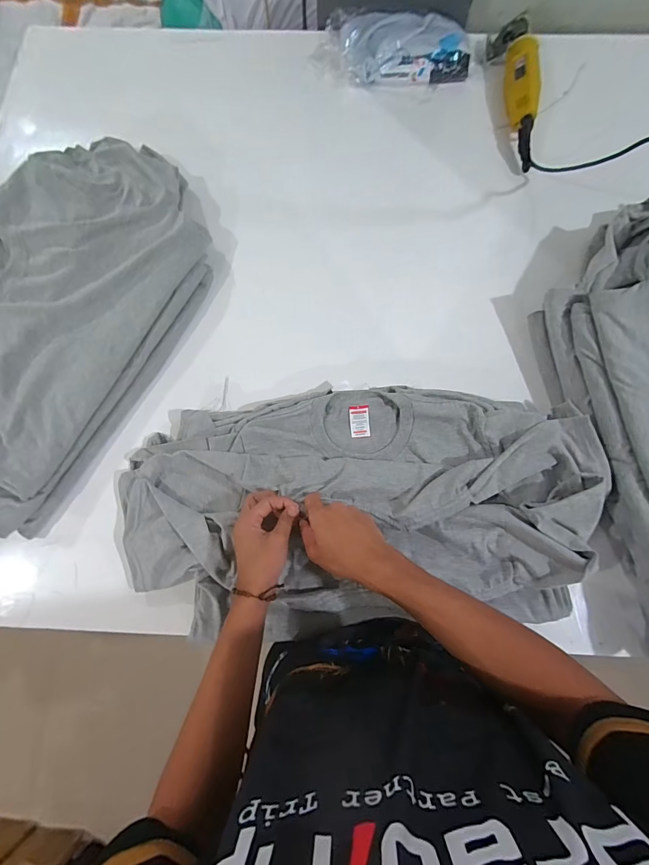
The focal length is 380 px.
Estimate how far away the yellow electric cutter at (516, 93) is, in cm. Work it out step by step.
Edge pixels: (489, 38), (532, 167)
Real size parallel to the image plane ≈ 27.6 cm
Size in the image = √((532 - 489)² + (167 - 38)²) = 136 px
Distance = focal length · real size / size in the image = 380 · 27.6 / 136 = 77.1 cm
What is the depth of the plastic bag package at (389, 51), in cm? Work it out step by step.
Edge pixels: (337, 45), (470, 49)
Real size parallel to the image plane ≈ 28.1 cm
Size in the image = √((470 - 337)² + (49 - 45)²) = 133 px
Distance = focal length · real size / size in the image = 380 · 28.1 / 133 = 80.3 cm
